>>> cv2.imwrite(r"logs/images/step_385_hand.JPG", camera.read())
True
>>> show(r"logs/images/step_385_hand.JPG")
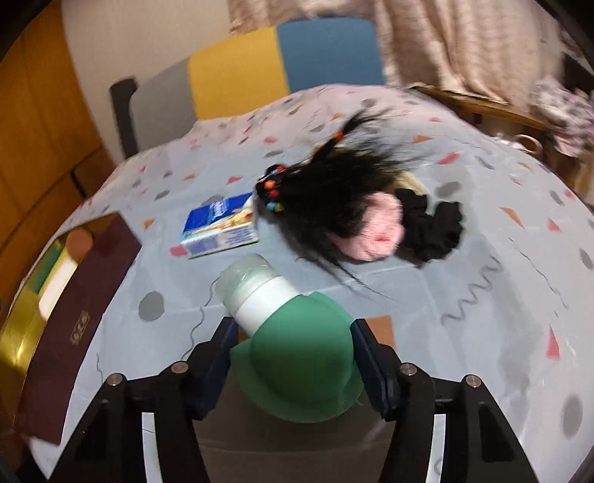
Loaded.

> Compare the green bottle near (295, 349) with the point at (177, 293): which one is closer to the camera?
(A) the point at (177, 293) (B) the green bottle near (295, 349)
B
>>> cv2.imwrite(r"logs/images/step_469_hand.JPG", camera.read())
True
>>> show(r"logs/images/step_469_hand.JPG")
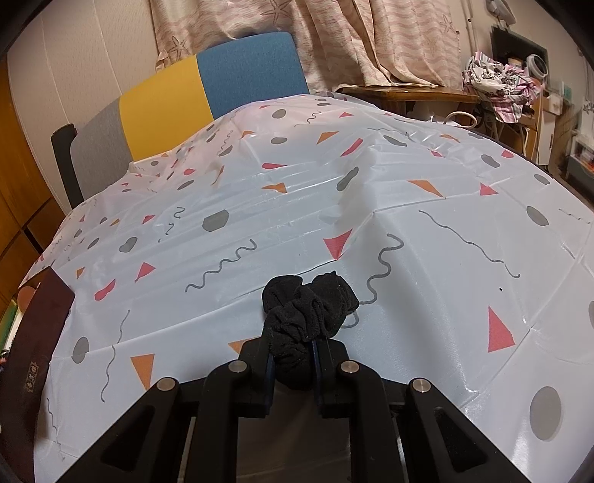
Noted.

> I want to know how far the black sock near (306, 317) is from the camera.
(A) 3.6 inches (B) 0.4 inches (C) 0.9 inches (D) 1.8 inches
A
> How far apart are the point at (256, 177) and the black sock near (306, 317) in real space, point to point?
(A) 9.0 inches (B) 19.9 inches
A
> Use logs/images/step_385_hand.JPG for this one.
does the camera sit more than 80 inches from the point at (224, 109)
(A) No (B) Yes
A
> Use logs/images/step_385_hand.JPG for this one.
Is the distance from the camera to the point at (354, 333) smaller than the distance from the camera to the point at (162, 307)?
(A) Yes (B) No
A
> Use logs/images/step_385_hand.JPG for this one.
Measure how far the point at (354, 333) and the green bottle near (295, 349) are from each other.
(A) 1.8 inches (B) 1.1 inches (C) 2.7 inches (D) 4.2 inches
B
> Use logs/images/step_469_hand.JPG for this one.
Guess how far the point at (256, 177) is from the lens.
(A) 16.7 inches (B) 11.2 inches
B
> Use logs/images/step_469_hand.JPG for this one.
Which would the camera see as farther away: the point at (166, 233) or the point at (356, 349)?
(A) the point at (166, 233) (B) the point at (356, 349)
A
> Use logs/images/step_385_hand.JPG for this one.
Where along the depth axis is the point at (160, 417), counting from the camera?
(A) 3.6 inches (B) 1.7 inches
B
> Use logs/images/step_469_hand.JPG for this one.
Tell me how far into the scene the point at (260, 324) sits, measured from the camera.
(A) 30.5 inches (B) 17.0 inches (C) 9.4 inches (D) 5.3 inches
D
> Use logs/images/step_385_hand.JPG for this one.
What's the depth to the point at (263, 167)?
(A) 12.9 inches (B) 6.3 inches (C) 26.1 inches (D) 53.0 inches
A
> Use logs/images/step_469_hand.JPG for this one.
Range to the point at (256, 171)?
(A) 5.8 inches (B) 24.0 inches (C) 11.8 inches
C
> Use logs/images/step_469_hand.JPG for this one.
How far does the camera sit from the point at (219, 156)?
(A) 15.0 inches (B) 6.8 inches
A
